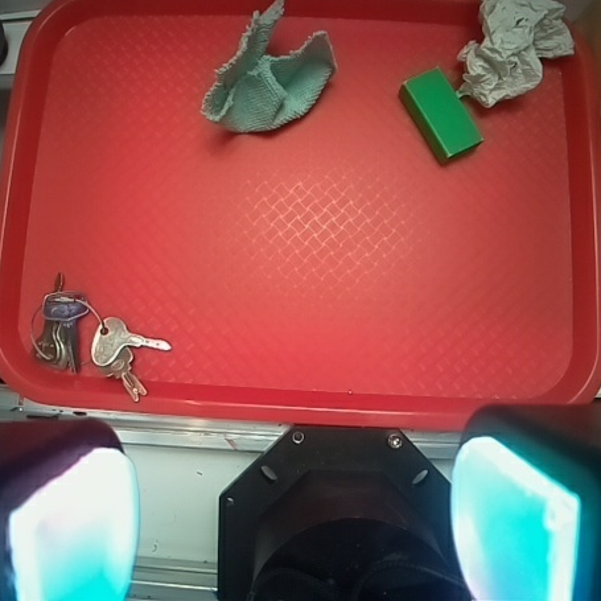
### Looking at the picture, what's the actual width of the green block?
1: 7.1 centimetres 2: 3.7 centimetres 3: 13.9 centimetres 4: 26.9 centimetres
2

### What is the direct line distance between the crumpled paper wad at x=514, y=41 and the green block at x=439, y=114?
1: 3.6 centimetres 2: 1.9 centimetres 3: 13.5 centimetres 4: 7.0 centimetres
4

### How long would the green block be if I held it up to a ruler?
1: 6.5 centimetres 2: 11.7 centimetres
1

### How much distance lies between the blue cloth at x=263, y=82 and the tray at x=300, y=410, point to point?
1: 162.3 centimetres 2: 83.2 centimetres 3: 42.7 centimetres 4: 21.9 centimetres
4

